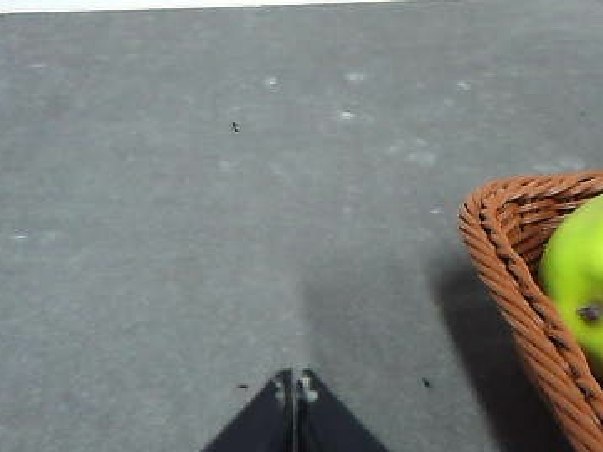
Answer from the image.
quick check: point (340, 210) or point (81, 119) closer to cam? Going with point (340, 210).
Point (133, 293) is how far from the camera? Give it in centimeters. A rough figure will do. Close to 35 cm.
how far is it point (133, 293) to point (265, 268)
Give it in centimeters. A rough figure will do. Around 6 cm.
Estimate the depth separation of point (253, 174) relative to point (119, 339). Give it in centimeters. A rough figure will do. 13 cm behind.
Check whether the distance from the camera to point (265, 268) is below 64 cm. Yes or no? Yes.
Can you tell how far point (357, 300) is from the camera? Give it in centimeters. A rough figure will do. It's roughly 35 cm from the lens.
